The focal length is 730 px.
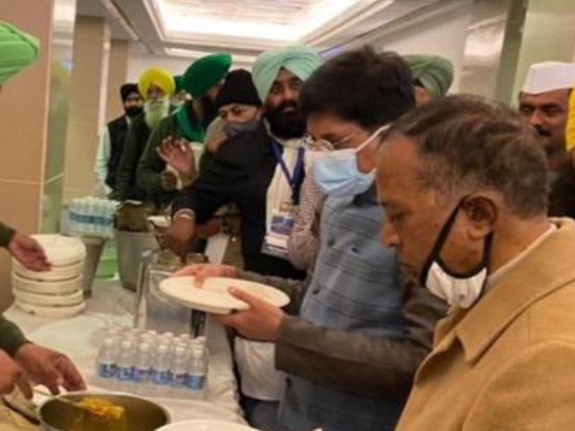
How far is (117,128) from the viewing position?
12.2 ft

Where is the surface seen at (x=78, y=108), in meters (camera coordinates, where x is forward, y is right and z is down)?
(3.81, -1.12, -0.57)

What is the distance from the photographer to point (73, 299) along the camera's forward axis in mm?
2099

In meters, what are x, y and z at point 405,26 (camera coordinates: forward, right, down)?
(4.45, 0.71, -1.14)

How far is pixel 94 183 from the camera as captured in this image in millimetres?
3732

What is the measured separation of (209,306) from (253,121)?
3.60 feet

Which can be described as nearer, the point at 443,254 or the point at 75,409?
the point at 443,254

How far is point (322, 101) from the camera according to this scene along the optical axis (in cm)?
134

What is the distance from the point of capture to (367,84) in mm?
1315

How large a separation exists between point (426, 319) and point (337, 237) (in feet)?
0.78

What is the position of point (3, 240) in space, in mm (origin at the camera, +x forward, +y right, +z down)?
(1751, -704, 61)

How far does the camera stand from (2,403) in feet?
3.89

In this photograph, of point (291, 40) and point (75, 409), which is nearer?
point (75, 409)

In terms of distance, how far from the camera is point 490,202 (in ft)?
2.32

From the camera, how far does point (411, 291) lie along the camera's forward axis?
1.19 meters

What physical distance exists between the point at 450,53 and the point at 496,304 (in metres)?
3.67

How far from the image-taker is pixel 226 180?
2.15 m

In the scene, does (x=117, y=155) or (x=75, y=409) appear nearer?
(x=75, y=409)

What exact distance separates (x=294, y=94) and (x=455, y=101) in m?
1.28

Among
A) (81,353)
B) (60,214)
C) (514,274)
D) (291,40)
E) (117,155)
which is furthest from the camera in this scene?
(291,40)

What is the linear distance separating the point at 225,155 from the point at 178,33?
3.79 metres

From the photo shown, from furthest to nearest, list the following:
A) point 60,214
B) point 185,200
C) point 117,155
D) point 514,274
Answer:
point 117,155, point 60,214, point 185,200, point 514,274

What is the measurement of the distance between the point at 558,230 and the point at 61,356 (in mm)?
831
